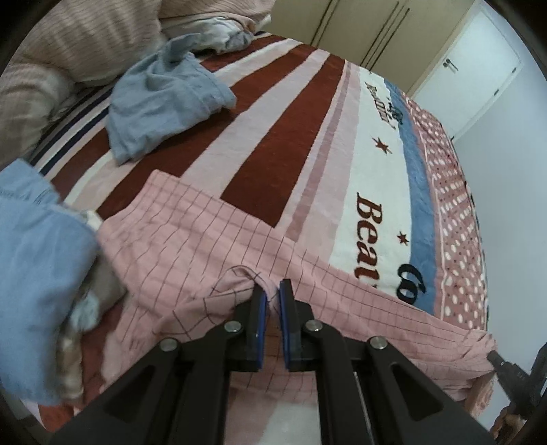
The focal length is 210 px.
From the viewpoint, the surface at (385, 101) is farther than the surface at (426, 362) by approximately 34.6 centimetres.
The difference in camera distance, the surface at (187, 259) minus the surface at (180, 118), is -5.3 centimetres.
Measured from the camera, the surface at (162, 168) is 23.9 centimetres away.
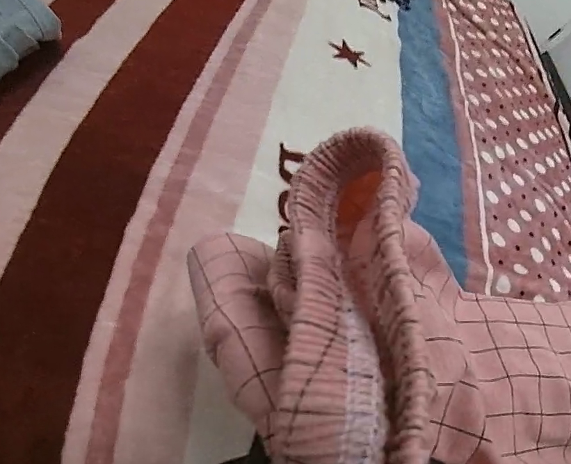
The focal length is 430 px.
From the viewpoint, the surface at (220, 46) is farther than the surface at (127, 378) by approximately 17.3 centimetres.
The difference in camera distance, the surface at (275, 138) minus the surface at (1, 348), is 15.6 centimetres.
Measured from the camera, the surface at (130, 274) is 27.0 centimetres away.
